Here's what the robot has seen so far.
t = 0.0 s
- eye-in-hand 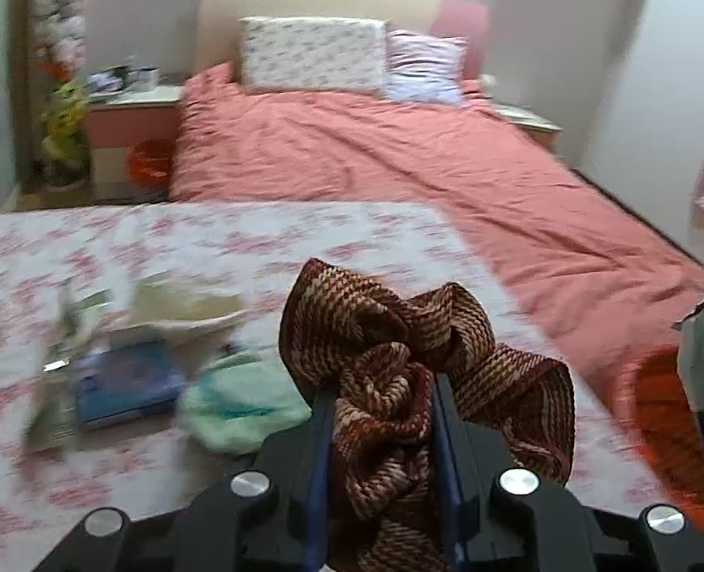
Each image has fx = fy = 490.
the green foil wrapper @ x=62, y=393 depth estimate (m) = 0.264
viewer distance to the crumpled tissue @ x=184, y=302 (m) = 0.326
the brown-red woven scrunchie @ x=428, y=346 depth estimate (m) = 0.121
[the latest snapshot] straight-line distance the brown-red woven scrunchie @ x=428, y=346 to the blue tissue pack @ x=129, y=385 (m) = 0.235
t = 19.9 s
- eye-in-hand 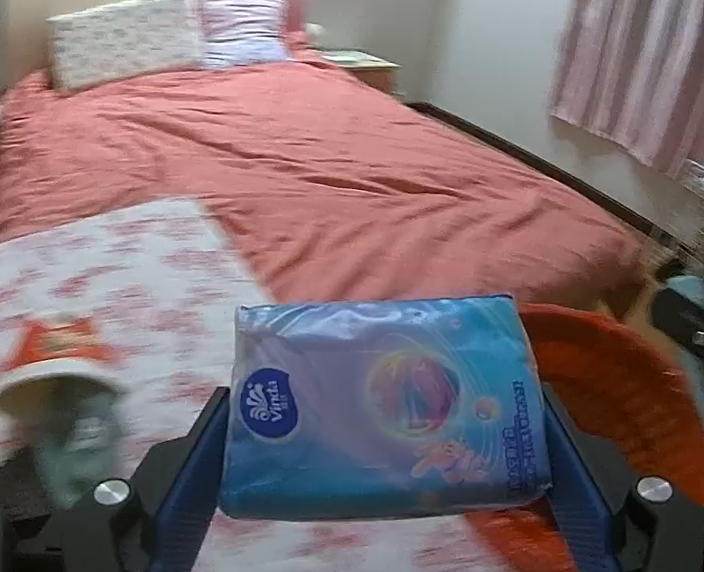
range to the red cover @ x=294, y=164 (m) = 1.223
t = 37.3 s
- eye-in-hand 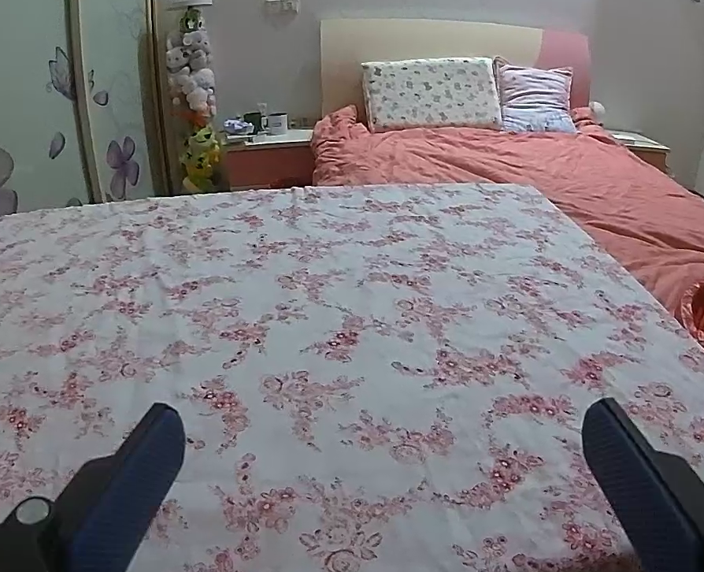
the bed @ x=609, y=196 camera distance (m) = 1.434
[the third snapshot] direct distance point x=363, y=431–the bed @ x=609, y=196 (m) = 1.481
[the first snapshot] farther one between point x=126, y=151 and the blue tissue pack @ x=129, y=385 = point x=126, y=151
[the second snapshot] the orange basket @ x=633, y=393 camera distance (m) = 0.409
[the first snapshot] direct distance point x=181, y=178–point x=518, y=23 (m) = 2.136
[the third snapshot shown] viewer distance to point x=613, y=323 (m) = 0.372
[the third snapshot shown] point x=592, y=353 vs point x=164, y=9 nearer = point x=592, y=353
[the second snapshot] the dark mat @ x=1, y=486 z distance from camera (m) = 0.219
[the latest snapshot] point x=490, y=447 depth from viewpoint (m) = 0.269
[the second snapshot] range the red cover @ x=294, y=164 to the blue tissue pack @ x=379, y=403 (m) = 1.183
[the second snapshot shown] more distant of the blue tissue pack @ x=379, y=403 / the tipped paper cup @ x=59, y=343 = tipped paper cup
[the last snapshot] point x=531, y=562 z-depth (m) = 0.200
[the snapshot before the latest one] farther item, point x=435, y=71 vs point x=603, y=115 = point x=435, y=71
